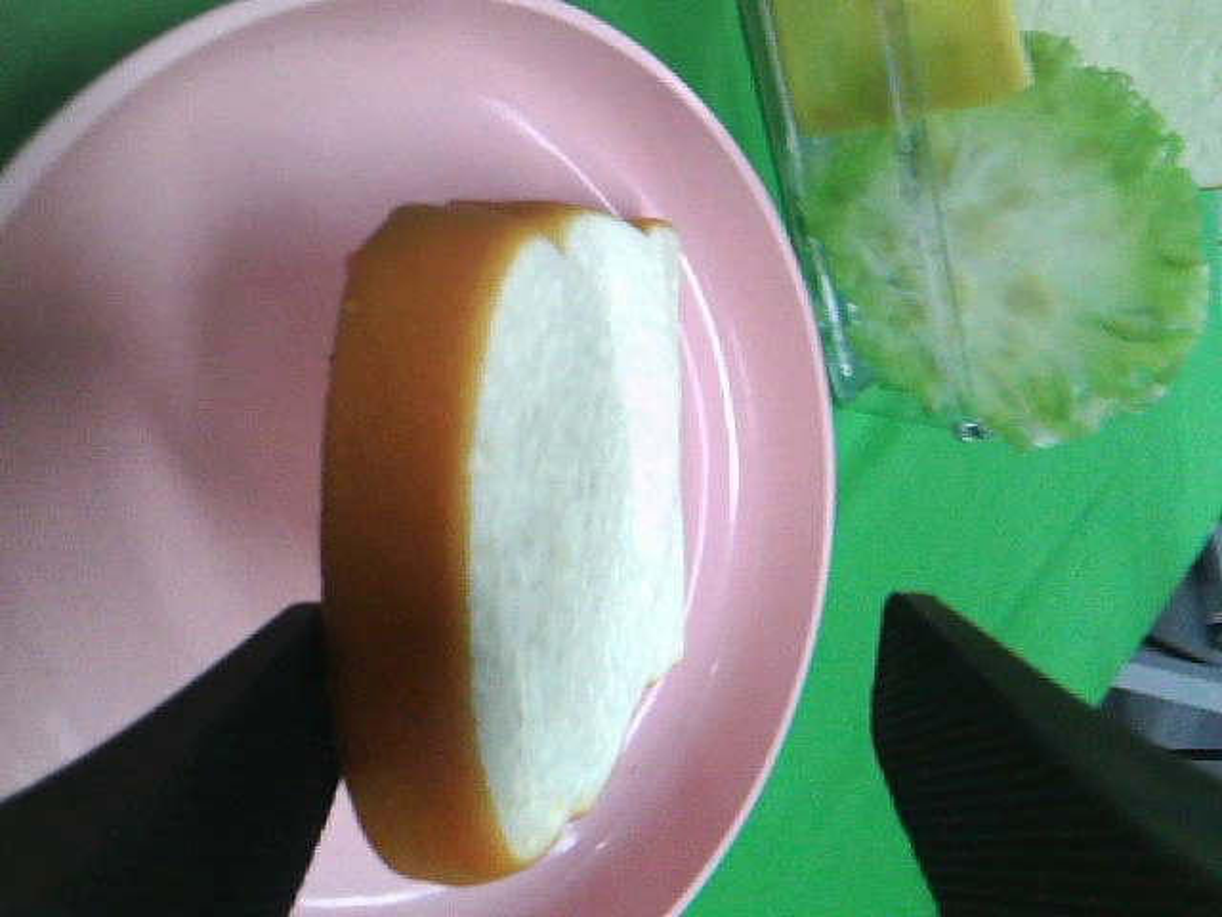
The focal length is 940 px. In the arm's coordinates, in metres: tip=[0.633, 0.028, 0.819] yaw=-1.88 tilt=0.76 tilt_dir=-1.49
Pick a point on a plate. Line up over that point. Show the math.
Plate: at (184, 214)
Going straight down, the gripper lands at: (311, 542)
Gap right in the image: about -0.023 m
Gap up in the image: about 0.060 m
Image right, in the arm's axes = (cos(yaw), sin(yaw)) = (cos(-1.88), sin(-1.88)) = (-0.304, -0.953)
Image up, in the arm's axes = (-sin(yaw), cos(yaw)) = (0.953, -0.304)
Move = gap right * image right + gap up * image up = -0.023 * (-0.304, -0.953) + 0.060 * (0.953, -0.304) = (0.064, 0.004) m
New position = tip + move = (0.633, 0.028) + (0.064, 0.004) = (0.697, 0.032) m
Distance to move = sqrt(0.064^2 + 0.004^2) = 0.064 m
Lined up before moving (within 0.02 m)? 0.064 >= 0.02, so no
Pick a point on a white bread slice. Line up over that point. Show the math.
White bread slice: at (503, 520)
Going straight down, the gripper lands at: (311, 542)
Gap right in the image: about -0.017 m (as if seen from straight overhead; perspective puts the point's pixel right of the landing spot)
Gap up in the image: about 0.021 m
Image right, in the arm's axes = (cos(yaw), sin(yaw)) = (cos(-1.88), sin(-1.88)) = (-0.304, -0.953)
Image up, in the arm's axes = (-sin(yaw), cos(yaw)) = (0.953, -0.304)
Move = gap right * image right + gap up * image up = -0.017 * (-0.304, -0.953) + 0.021 * (0.953, -0.304) = (0.025, 0.010) m
New position = tip + move = (0.633, 0.028) + (0.025, 0.010) = (0.658, 0.038) m
Distance to move = sqrt(0.025^2 + 0.010^2) = 0.027 m
Lined up before moving (within 0.02 m)? 0.027 >= 0.02, so no
